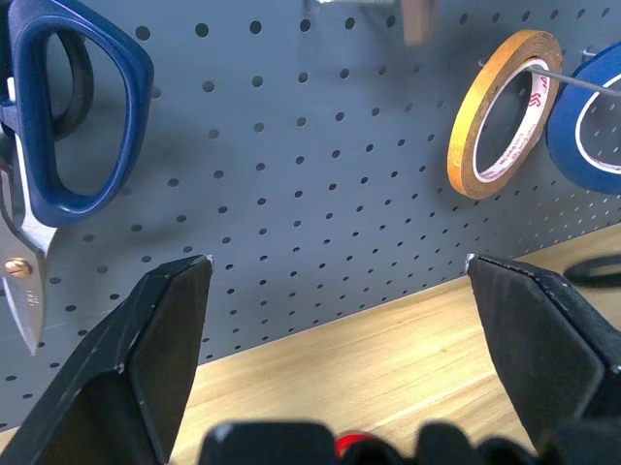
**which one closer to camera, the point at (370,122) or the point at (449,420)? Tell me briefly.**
It looks like the point at (370,122) is nearer.

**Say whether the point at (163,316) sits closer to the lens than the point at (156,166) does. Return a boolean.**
True

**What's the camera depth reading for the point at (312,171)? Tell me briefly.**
I'd estimate 24.0 centimetres.

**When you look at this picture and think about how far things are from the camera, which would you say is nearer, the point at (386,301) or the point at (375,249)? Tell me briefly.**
That would be the point at (375,249).

